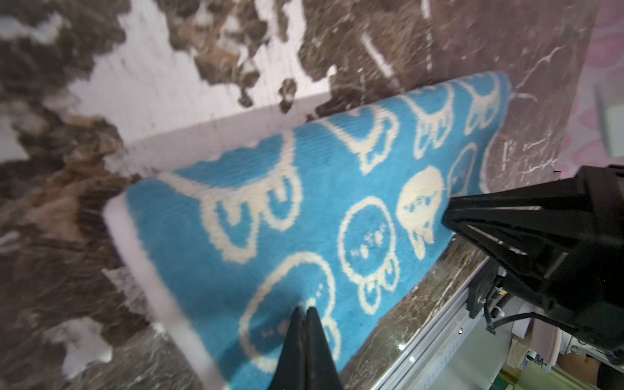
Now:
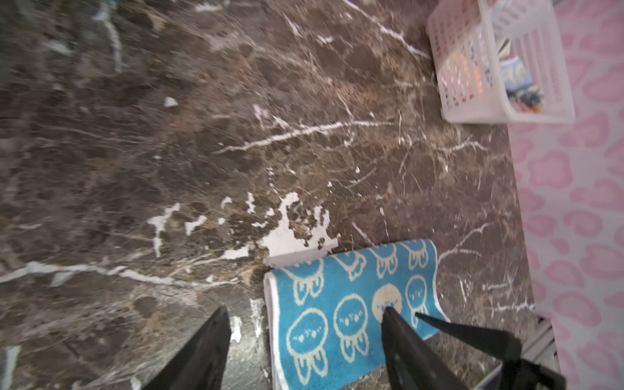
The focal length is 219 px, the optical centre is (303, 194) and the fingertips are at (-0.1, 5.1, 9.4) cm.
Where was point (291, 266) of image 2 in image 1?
[197, 162]
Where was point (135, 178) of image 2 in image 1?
out of view
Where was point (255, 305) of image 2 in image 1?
[127, 278]
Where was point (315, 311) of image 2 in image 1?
[300, 258]
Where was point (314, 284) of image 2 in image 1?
[273, 198]
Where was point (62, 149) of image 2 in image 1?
out of view
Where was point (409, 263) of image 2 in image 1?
[468, 121]
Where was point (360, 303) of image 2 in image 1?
[379, 209]
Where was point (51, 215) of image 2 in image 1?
out of view
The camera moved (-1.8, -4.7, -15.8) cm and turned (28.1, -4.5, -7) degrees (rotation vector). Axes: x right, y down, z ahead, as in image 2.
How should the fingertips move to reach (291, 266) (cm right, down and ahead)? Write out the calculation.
Match in image 1: (197, 162)
Lens distortion: small
Corrected for the turn = (197, 162) rotated by (-28.1, 4.5, 7) degrees = (212, 260)
Shift in x = 212 - 291 = -79 px
Pixels from centre = 212 - 303 = -91 px
Depth = (focal length × move right - pixels from centre × move ahead) / shift = (219 × (-1.8) - (-91) × (-15.8)) / (-79) = (-394.2 - 1437.8) / (-79) = -1832 / (-79) = 23.2 cm
Right of the camera ≈ -1.3 cm
Down from the camera ≈ 7.1 cm
Offset = (right, down, depth) - fingertips = (-1.3, 7.1, 23.2) - (-0.1, 5.1, 9.4) = (-1.2, 2.0, 13.8) cm
Would closing now pinch that exact spot? no
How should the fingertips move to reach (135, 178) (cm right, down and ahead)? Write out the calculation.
Match in image 1: out of view, so can't triangulate
Depth by eye ≈ 18.9 cm
Right of the camera = (x - centre x) × depth / focal length = (135 - 303) × 18.9 / 219 = -14.5 cm
Down from the camera = (y - centre y) × depth / focal length = (178 - 194) × 18.9 / 219 = -1.4 cm
Offset = (right, down, depth) - fingertips = (-14.5, -1.4, 18.9) - (-0.1, 5.1, 9.4) = (-14.4, -6.5, 9.5) cm
Would closing now pinch that exact spot? no
